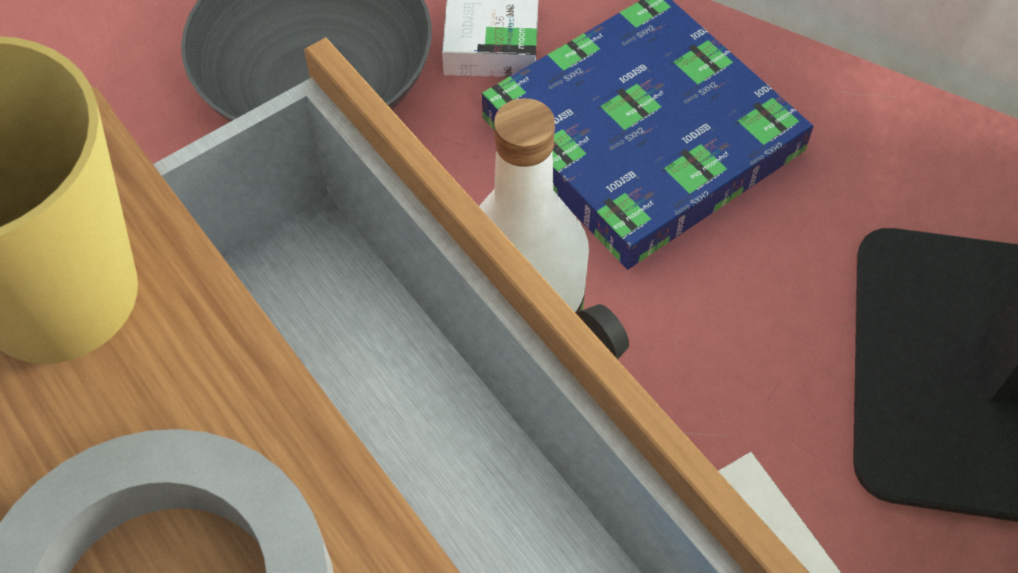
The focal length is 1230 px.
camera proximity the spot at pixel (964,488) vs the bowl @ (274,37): the spot at pixel (964,488)
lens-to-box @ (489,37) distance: 99.9 cm
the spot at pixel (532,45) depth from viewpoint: 99.4 cm
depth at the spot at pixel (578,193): 91.5 cm
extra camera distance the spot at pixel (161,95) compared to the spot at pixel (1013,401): 16.1 cm
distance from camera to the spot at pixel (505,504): 55.3 cm
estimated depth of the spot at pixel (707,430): 84.9 cm
